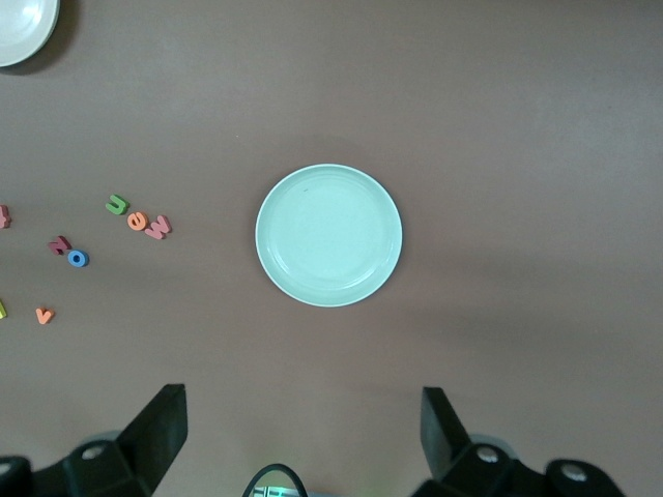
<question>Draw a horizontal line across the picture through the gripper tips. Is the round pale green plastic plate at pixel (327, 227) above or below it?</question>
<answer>Above.</answer>
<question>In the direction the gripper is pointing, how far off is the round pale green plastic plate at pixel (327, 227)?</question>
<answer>About 405 millimetres.</answer>
